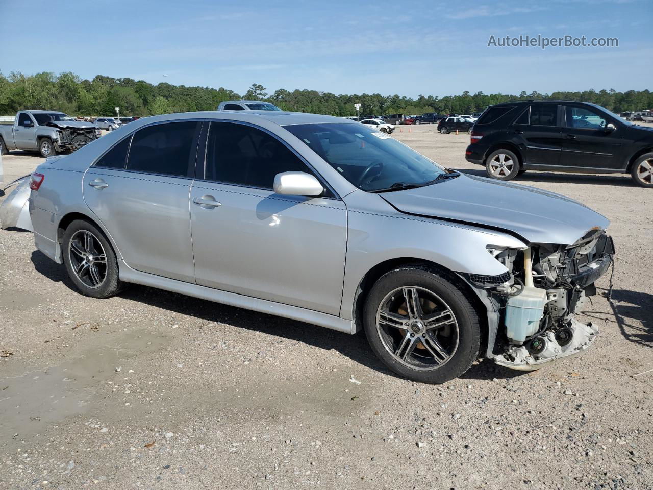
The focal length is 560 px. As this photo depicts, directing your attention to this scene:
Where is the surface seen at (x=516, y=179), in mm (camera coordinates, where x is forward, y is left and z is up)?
(13984, -4760, 1646)

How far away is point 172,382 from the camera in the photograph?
3.87 metres

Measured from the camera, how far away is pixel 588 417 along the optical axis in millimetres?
3334

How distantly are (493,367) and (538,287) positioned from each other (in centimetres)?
79

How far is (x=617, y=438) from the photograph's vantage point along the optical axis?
10.2 ft

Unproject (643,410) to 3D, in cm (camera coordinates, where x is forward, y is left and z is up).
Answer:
(339, -193, -100)

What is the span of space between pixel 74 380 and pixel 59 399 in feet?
0.88

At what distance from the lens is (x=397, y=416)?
3408 mm

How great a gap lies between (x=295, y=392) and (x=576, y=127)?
36.5ft

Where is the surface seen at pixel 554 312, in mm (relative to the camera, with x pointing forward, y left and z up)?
(3592, -1469, -433)

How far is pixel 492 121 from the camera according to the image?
13.4 meters

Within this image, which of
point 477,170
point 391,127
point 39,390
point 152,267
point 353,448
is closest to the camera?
point 353,448

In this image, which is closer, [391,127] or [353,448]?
[353,448]

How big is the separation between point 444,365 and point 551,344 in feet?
2.31

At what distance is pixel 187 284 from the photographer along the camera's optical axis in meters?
4.67

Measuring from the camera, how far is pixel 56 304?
17.6 feet

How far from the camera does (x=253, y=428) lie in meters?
3.30

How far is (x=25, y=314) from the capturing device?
5.16 metres

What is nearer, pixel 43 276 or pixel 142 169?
pixel 142 169

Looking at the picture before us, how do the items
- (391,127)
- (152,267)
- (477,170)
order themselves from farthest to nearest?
(391,127) > (477,170) > (152,267)

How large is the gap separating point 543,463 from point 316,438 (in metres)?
1.23

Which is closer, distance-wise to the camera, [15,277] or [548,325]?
[548,325]

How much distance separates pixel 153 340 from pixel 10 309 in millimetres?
1752
